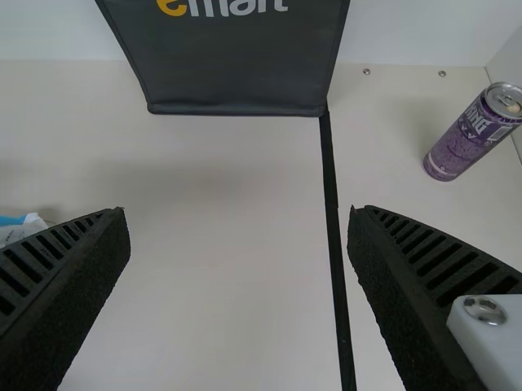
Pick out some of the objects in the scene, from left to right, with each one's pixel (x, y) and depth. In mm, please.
1. black emart bag: [208, 57], 442 mm
2. purple soda can: [490, 118], 367 mm

